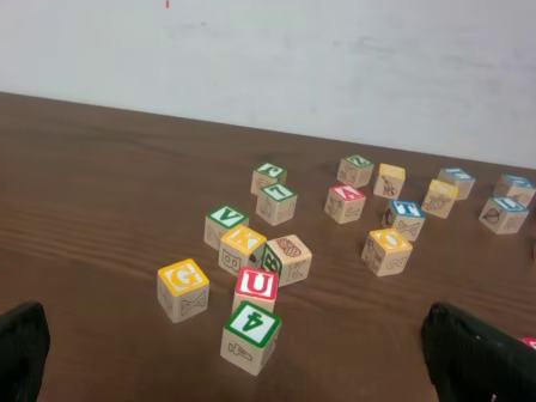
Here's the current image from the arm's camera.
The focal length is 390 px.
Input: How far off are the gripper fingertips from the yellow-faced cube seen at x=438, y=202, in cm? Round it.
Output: 42 cm
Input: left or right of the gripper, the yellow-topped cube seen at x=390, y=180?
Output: right
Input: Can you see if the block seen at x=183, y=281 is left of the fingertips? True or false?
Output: true
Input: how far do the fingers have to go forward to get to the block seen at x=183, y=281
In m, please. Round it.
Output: 0.16 m
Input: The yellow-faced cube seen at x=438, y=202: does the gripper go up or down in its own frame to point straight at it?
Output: down
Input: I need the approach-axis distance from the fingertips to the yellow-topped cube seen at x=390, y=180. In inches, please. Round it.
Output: 14 in
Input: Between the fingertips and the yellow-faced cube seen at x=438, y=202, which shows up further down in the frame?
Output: the fingertips
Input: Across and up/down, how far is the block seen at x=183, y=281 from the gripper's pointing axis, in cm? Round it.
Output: 4 cm to the left, 12 cm down
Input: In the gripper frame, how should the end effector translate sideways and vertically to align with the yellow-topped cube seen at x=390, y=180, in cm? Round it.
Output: 19 cm to the right, 12 cm down
